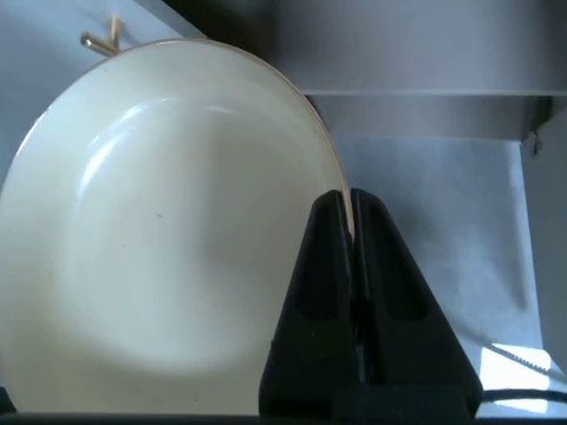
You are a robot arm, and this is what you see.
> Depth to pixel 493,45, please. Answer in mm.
398 millimetres
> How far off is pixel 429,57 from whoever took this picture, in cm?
42.3 centimetres
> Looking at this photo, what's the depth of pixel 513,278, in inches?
29.9 inches
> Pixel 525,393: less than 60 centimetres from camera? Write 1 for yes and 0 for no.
0
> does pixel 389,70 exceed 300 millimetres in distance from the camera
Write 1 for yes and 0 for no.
1
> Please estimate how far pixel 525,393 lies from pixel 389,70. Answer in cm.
74.0 centimetres
